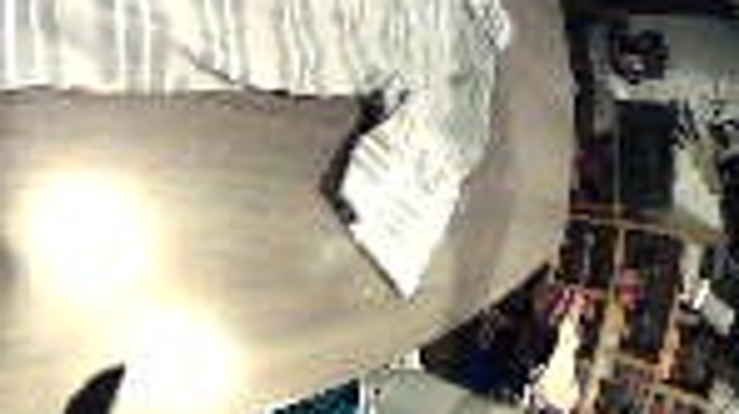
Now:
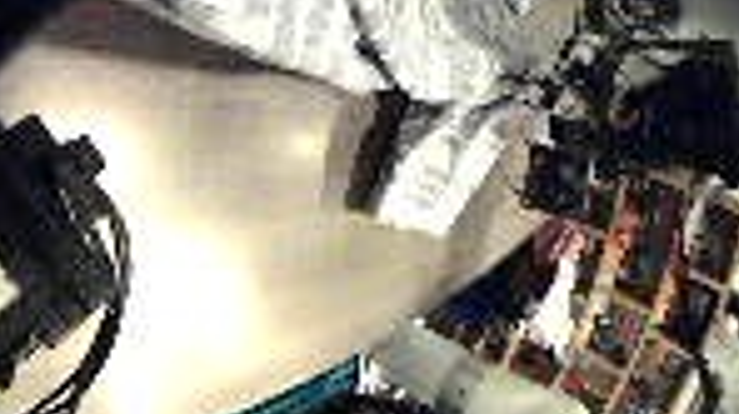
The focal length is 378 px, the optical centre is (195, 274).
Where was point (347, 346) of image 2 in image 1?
[338, 370]
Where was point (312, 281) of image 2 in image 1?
[297, 288]
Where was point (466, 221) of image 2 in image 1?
[459, 251]
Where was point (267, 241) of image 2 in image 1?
[248, 236]
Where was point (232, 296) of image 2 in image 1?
[211, 290]
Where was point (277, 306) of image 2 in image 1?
[260, 310]
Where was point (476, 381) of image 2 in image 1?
out of view
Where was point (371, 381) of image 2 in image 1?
out of view
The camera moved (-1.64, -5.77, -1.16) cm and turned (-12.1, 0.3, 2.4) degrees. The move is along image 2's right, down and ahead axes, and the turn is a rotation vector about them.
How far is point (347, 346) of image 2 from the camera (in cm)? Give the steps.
In image 1: (338, 370)
Lens distortion: too large to triangulate
Depth by eye ~ 34.6 cm
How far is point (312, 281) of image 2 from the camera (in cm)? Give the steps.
In image 1: (297, 288)
Lens distortion: small
Without the rotation = (297, 288) rotated by (12.1, -0.3, -2.4) degrees = (295, 203)
Shift in y = 203 - 281 = -78 px
Pixels from centre = 203 - 274 = -71 px
Depth = (focal length * move down - pixels from centre * move ahead) / shift = (378 * (-5.77) - (-71) * (-1.16)) / (-78) = (-2181.06 - 82.36) / (-78) = -2263.42 / (-78) = 29.0 cm
